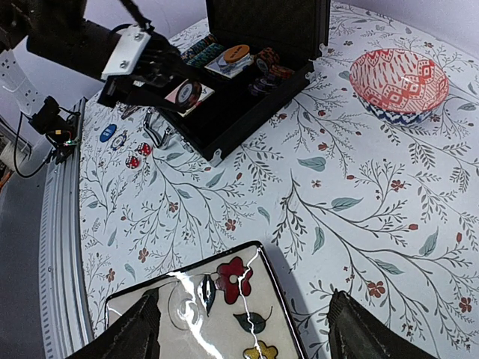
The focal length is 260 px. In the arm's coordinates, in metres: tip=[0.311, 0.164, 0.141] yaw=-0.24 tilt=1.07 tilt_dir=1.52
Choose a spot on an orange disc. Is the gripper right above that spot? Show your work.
Orange disc: at (236, 52)
Where the gripper would land: (293, 317)
Offset right in the picture ~ -0.036 m
Offset up in the picture ~ 0.392 m
Picture right, in the arm's axes = (cos(yaw), sin(yaw)) = (cos(-0.24), sin(-0.24)) = (0.971, -0.238)
Picture up, in the arm's axes = (-sin(yaw), cos(yaw)) = (0.238, 0.971)
Move = offset right * picture right + offset up * picture up = -0.036 * (0.971, -0.238) + 0.392 * (0.238, 0.971) = (0.058, 0.389) m
Target = tip + move = (0.311, 0.164) + (0.058, 0.389) = (0.369, 0.553) m
Distance to move = sqrt(0.058**2 + 0.389**2) = 0.393 m
Lined up (within 0.02 m)? 0.393 >= 0.02, so no
